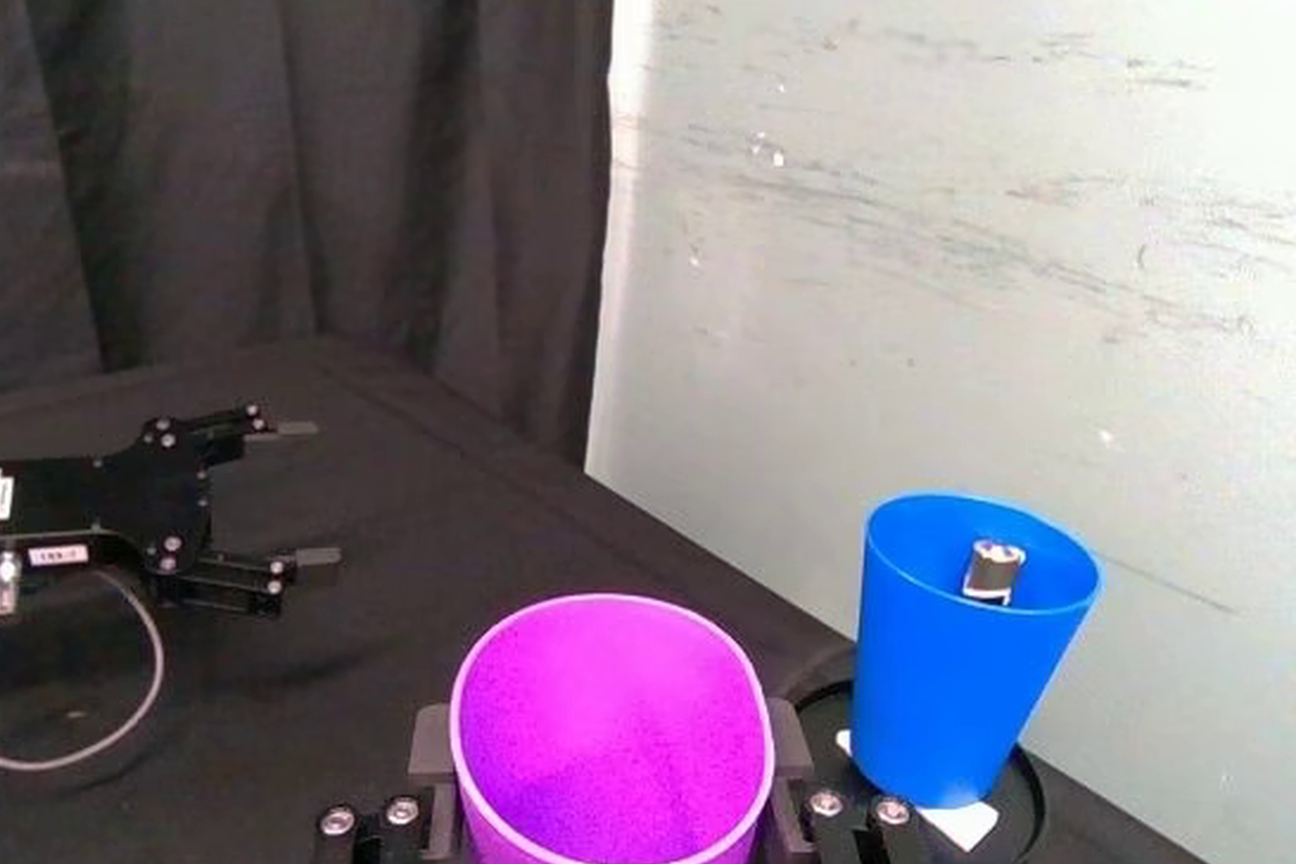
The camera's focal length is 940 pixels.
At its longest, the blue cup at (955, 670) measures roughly 9 cm.
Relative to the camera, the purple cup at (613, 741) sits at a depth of 17 cm.
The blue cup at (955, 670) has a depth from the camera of 25 cm.
